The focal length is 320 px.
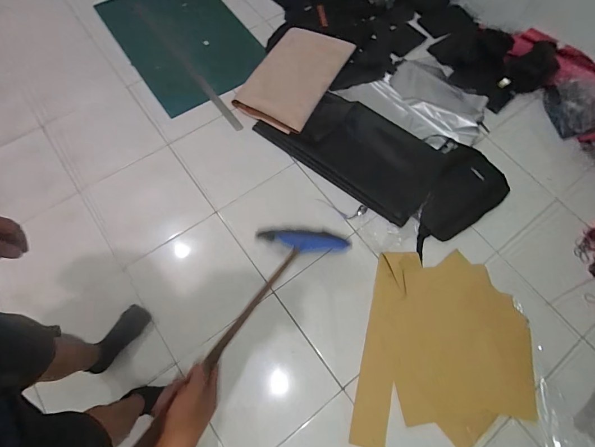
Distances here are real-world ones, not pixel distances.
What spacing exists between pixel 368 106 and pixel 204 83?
0.779 meters

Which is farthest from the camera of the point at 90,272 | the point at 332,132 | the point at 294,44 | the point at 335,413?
the point at 294,44

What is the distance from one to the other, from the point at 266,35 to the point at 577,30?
5.224 ft

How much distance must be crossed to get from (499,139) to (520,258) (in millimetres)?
536

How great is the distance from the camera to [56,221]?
1.240m

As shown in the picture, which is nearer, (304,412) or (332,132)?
(304,412)

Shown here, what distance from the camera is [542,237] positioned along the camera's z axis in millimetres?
1248

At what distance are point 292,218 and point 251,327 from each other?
43.5cm

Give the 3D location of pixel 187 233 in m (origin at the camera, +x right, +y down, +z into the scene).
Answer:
(-0.432, 0.041, 1.252)

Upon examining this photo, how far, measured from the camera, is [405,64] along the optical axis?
154.4cm

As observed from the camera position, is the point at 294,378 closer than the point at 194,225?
Yes

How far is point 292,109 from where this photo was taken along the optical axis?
1.414 m

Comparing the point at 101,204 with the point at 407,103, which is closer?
the point at 101,204

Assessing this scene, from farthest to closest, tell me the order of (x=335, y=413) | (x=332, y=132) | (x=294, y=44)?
(x=294, y=44) > (x=332, y=132) > (x=335, y=413)

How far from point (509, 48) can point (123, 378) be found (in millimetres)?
2095

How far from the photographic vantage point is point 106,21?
1627 millimetres

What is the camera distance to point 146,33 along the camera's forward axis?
1625 millimetres

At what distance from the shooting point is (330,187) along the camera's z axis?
1323 mm

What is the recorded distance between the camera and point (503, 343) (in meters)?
1.042

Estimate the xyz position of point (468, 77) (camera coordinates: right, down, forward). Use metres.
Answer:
(0.839, -0.712, 1.555)

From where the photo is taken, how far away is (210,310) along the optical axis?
1.144m

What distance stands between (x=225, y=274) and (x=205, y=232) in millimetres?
199

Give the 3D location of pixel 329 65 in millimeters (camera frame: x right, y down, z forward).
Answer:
(142, -710, 1428)
